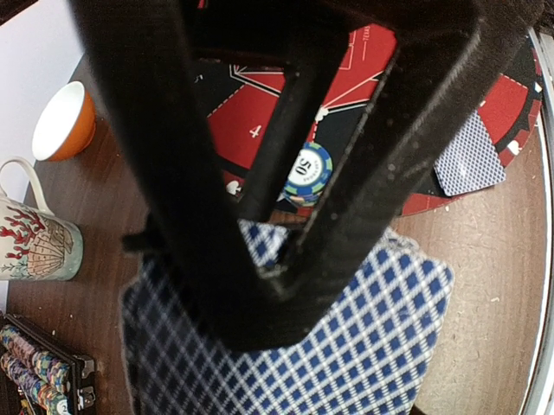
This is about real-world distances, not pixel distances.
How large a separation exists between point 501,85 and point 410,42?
0.286 m

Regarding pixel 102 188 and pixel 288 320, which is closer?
pixel 288 320

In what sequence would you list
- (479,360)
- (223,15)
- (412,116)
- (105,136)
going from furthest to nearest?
(105,136) > (479,360) > (223,15) > (412,116)

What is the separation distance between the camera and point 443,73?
33 millimetres

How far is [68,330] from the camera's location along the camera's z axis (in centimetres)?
27.5

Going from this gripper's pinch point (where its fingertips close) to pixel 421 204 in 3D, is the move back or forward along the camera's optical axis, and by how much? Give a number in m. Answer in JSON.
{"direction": "forward", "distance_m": 0.122}

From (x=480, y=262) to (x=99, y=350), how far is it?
0.390 m

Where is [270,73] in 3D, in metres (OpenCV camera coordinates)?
(-0.015, -0.149, 0.278)

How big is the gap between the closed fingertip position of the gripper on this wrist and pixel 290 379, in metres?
0.053

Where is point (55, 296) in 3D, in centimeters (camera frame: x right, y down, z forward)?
(-30.3, 10.7, 29.2)

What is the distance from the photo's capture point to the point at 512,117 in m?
0.209

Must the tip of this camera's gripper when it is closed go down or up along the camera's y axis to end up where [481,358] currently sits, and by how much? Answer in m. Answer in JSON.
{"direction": "down", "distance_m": 0.062}

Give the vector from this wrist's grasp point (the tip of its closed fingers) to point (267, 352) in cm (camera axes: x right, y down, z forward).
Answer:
(-0.4, -2.8, -4.6)

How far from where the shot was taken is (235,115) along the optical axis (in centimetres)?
27.5

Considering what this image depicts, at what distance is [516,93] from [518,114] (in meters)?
0.026

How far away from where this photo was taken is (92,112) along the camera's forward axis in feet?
0.987

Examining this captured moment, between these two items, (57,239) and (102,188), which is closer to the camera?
(57,239)

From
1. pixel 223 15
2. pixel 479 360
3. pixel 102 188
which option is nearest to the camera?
pixel 223 15

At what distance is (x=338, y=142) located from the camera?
0.798 ft

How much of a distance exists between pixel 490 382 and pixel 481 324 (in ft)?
0.174

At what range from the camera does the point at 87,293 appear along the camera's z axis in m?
0.278

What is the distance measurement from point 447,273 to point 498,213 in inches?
8.59

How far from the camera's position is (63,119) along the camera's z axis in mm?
321

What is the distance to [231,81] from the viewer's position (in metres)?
0.288

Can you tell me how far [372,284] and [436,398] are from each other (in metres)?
0.218

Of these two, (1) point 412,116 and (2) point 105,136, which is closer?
(1) point 412,116

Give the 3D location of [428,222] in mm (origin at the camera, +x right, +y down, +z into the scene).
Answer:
(114, 5, 213)
